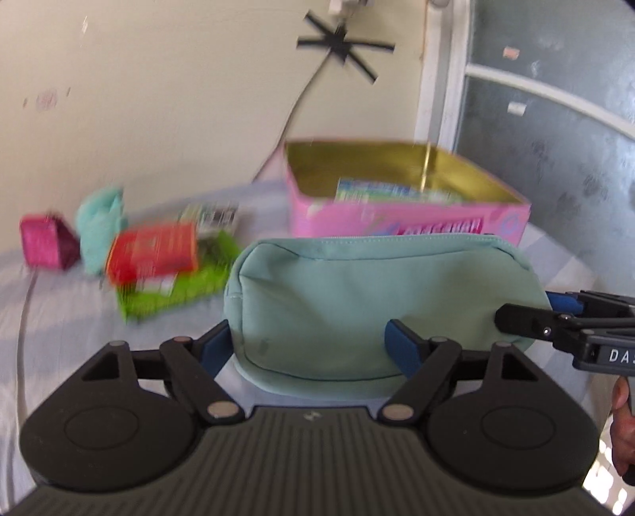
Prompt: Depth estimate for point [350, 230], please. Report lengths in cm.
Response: 28

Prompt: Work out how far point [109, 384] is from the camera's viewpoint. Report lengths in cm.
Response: 6

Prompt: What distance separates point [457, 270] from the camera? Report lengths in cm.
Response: 18

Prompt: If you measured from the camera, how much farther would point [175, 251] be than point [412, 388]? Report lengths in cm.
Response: 17

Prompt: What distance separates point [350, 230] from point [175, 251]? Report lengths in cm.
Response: 16

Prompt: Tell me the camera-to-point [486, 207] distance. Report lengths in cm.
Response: 28

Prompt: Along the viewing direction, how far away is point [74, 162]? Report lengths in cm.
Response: 32

